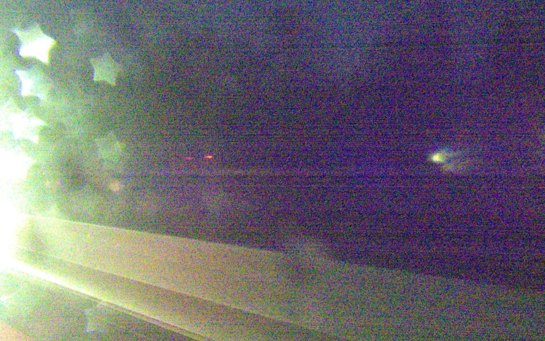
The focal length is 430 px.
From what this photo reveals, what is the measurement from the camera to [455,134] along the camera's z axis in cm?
3043

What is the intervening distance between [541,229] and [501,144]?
1153 inches

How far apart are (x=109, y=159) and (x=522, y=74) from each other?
52.3 m

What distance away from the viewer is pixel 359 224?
3812 mm

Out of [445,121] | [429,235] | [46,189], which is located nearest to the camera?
[429,235]

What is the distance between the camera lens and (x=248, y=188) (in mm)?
5285

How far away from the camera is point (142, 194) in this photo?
244 inches

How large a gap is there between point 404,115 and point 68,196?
1218 inches

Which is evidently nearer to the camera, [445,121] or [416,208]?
[416,208]

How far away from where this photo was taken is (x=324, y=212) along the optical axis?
412 centimetres

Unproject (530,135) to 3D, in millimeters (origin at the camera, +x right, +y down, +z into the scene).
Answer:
(15509, -2056, 27752)

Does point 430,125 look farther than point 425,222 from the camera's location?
Yes

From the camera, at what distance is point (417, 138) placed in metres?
34.7

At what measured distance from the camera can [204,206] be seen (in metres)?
5.25

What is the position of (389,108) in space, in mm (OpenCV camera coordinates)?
(9029, -4749, 34587)

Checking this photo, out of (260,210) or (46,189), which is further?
(46,189)

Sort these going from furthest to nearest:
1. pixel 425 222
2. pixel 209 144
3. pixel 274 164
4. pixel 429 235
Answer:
pixel 209 144
pixel 274 164
pixel 425 222
pixel 429 235

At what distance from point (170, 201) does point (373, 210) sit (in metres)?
2.72

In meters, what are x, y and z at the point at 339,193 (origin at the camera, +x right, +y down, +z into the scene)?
(0.66, 0.22, 4.48)

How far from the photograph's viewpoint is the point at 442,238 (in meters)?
3.32

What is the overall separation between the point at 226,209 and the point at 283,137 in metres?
36.4

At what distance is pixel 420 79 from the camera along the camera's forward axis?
32152mm

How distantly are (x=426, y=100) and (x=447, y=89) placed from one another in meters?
1.88
